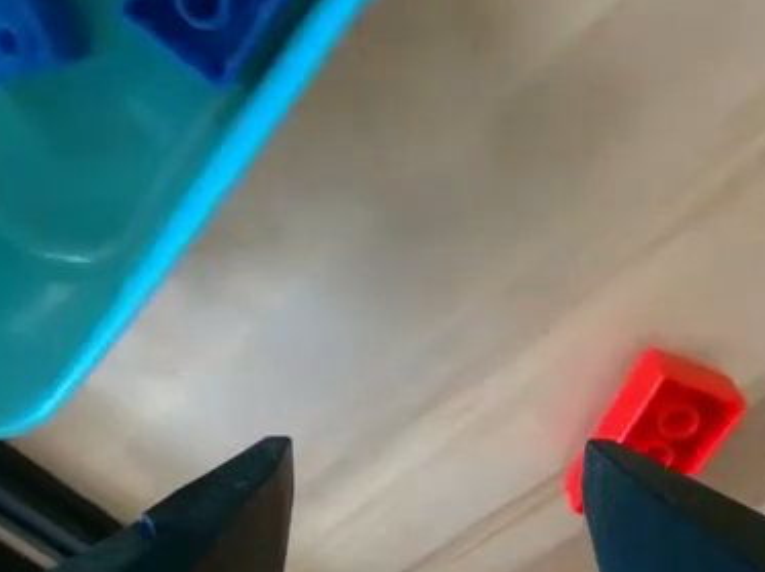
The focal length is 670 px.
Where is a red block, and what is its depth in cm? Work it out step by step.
Pixel: (679, 404)
Edges: (623, 391), (725, 434)
Span in pixels = √((725 − 623)² + (434 − 391)²) = 111 px
Physical span ≈ 3.6 cm
Depth = focal length × physical span ÷ span in pixels = 670 × 3.6 ÷ 111 = 21.7 cm
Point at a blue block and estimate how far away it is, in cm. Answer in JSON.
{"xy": [1, 25], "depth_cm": 17.5}
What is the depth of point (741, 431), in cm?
25.1
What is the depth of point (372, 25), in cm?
19.0
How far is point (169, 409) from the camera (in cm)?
26.2
